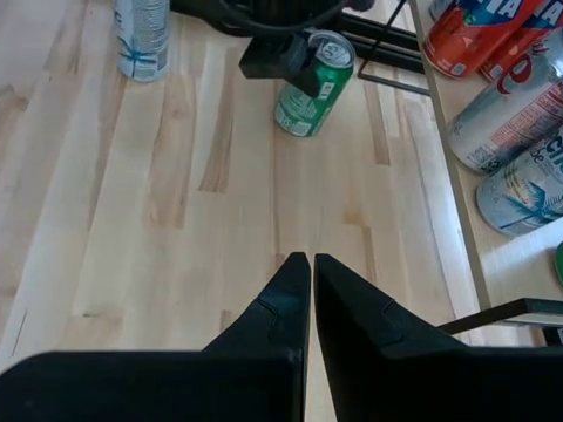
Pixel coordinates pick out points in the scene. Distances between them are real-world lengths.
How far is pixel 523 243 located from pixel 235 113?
1.129 ft

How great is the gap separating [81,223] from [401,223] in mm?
363

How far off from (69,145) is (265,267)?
24.2 centimetres

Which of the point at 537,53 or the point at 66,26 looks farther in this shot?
the point at 66,26

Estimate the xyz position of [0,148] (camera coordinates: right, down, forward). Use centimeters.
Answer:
(-27.8, -6.2, 37.4)

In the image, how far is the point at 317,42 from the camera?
15.62 inches

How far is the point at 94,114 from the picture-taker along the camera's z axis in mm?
421

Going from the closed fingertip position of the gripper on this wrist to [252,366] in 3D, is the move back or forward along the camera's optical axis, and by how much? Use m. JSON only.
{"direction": "back", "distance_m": 0.074}

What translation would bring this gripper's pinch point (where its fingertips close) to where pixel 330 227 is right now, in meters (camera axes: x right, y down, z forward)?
(0.046, 0.002, 0.338)

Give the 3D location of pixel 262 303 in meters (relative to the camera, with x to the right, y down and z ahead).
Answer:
(-0.004, 0.018, 0.075)

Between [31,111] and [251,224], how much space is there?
262mm

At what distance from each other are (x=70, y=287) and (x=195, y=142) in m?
0.202

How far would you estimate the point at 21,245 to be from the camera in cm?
34.2

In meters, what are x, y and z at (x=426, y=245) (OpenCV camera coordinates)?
(0.181, 0.043, 0.477)

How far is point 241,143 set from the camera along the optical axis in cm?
46.3

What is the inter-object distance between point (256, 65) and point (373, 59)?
1.137 feet

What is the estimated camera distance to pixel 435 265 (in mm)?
467

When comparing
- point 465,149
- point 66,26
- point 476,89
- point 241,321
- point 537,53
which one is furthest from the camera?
point 66,26

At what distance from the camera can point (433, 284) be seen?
1.490 feet

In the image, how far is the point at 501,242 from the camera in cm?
31.8

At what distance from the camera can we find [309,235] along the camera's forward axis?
435 mm

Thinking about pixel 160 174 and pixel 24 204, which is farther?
pixel 160 174

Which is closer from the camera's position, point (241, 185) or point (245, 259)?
point (245, 259)

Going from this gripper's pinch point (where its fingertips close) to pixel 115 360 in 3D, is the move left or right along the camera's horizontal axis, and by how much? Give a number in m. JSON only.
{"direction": "left", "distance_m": 0.026}

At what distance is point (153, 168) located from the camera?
414mm

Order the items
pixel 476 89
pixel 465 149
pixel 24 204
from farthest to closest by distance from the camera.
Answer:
pixel 476 89 → pixel 24 204 → pixel 465 149

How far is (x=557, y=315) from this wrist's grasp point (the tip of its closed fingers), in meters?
0.240
